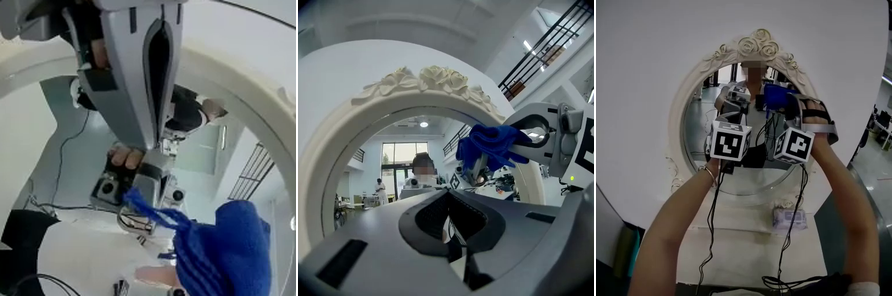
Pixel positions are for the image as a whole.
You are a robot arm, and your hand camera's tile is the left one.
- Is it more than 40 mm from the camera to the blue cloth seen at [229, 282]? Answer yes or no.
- Yes.
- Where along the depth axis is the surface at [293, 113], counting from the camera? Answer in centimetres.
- 17.2 cm.
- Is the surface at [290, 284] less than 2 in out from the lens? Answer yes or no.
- No.
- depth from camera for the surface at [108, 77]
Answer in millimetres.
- 114 mm.
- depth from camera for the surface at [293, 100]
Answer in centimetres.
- 18.3 cm.
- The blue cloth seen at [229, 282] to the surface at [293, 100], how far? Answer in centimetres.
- 21.9 cm.
